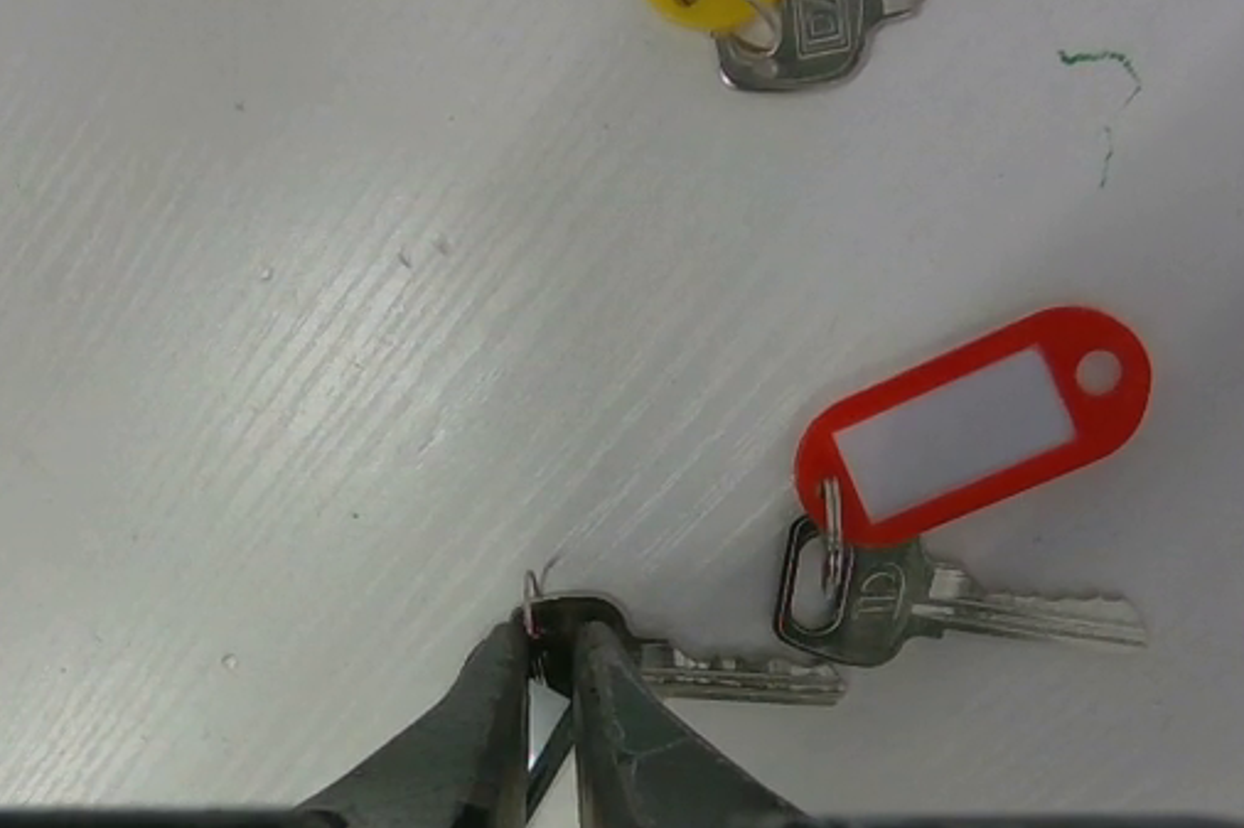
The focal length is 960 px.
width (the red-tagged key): 2 cm
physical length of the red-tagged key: 5 cm
